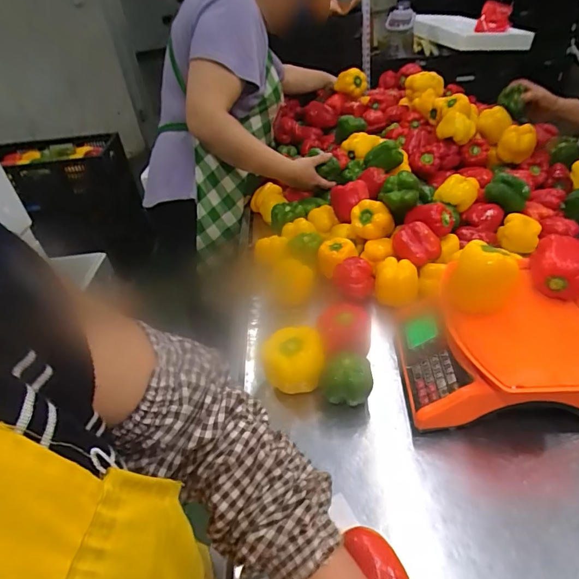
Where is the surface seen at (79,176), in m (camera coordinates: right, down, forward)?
(-1.195, -0.641, 2.533)

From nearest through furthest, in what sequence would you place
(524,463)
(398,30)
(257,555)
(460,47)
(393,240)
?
(257,555), (524,463), (393,240), (460,47), (398,30)

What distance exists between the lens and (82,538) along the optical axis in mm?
174

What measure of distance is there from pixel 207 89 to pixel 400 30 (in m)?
1.82

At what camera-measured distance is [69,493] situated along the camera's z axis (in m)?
0.17

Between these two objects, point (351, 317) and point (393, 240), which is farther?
point (393, 240)

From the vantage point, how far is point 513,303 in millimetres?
566

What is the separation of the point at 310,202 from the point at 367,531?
0.89 metres

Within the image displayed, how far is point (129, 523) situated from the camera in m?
0.20

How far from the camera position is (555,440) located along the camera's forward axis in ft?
1.84

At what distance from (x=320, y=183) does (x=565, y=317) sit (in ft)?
2.40

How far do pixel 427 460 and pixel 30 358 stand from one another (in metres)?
0.51

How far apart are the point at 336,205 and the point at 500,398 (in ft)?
2.04

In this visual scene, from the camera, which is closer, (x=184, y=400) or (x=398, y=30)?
(x=184, y=400)

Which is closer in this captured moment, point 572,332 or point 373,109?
point 572,332

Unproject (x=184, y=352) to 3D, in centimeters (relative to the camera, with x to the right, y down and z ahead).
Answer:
(-8.2, 5.0, 33.4)

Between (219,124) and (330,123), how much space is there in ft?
2.77

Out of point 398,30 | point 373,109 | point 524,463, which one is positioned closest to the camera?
point 524,463

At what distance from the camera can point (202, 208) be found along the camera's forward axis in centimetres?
117.3

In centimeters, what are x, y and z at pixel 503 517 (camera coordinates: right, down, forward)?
(26.4, 28.1, 48.4)

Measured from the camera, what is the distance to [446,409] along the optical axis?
1.799ft

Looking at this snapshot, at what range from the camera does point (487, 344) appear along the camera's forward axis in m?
0.55

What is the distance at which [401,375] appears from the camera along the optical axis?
676mm
